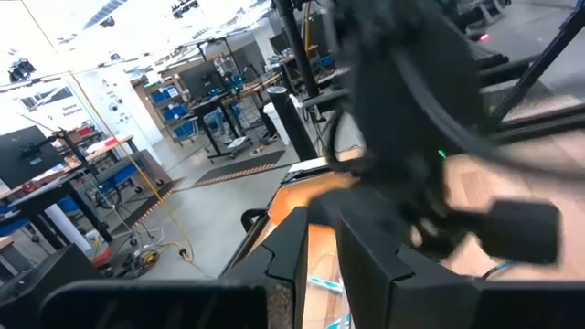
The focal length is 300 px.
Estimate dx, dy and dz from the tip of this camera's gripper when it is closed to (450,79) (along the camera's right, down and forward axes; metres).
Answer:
(0.064, -0.061, 0.032)

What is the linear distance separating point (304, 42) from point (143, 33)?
5137mm

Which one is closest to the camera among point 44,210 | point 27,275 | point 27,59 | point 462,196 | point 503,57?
point 462,196

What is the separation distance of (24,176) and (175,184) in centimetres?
223.8

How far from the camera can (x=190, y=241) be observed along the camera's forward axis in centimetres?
280.3

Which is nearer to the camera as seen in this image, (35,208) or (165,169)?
(35,208)

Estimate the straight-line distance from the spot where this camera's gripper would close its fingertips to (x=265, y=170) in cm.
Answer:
355.5

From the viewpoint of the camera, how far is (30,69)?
418.5 cm

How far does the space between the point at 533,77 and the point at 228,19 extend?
18.873 feet

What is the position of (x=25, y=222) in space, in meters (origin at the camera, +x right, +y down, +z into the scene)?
(-2.459, 0.504, 2.669)

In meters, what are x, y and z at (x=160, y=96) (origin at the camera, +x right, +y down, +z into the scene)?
(-2.550, -1.341, 5.579)

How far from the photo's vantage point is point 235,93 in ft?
15.434

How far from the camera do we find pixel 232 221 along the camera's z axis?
2822 mm

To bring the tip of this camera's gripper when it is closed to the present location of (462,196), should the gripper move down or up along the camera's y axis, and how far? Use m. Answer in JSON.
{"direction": "down", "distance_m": 0.036}

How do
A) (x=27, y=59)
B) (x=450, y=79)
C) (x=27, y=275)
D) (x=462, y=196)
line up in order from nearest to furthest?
(x=450, y=79), (x=462, y=196), (x=27, y=275), (x=27, y=59)

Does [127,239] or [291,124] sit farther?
[127,239]

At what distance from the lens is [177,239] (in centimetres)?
294.8

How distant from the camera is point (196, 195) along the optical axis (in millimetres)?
3872

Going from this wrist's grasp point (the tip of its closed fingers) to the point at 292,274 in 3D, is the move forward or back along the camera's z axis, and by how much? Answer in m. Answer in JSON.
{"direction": "back", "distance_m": 0.050}

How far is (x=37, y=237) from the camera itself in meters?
2.802

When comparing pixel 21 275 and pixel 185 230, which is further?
pixel 185 230

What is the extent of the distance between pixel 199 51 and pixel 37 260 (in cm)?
430.4

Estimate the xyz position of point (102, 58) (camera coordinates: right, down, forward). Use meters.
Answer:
(-3.172, -1.802, 4.835)

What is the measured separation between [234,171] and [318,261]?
364.5cm

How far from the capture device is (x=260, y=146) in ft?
15.110

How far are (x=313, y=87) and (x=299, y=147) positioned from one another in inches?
40.57

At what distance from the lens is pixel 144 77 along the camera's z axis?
5.499 m
